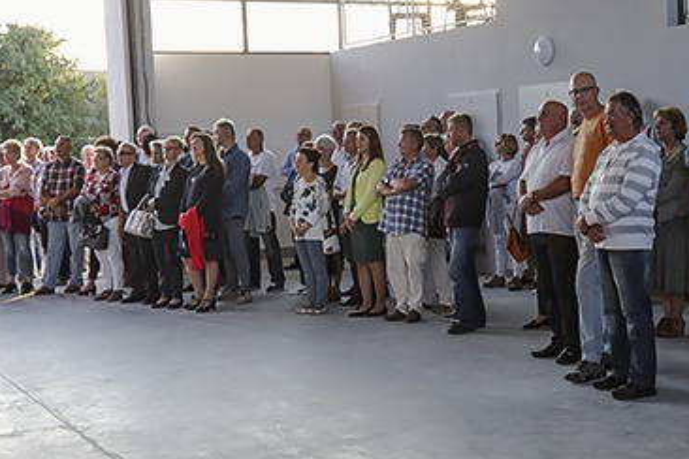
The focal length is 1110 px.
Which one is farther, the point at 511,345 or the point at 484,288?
the point at 484,288

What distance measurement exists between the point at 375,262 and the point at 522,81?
288 cm

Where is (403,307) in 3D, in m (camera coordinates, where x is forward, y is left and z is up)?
(9.70, -0.53, -0.68)

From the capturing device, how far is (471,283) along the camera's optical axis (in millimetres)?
8807

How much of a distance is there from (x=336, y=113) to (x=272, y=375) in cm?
916

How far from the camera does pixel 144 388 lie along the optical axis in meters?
7.20

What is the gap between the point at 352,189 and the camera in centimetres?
1009

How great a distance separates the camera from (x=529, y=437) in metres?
5.45

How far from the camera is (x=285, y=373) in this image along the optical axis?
7.45 meters

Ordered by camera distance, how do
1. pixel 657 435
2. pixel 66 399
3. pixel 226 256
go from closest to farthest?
pixel 657 435, pixel 66 399, pixel 226 256

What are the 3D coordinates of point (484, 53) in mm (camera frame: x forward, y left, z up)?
(12318, -1571, 1956)

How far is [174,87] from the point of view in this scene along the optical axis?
612 inches

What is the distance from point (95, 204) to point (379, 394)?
6.11 meters

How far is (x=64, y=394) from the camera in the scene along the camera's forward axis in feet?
23.5

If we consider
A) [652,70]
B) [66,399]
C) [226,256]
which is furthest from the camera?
[226,256]

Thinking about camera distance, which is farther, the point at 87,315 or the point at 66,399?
the point at 87,315

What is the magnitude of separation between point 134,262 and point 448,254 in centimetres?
371

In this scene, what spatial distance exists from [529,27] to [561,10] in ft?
1.95

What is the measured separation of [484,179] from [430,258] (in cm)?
168

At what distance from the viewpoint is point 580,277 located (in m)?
6.82

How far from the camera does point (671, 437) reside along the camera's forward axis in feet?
17.3

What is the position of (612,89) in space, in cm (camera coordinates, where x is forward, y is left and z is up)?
(1028, -252, 132)

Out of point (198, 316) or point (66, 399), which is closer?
point (66, 399)
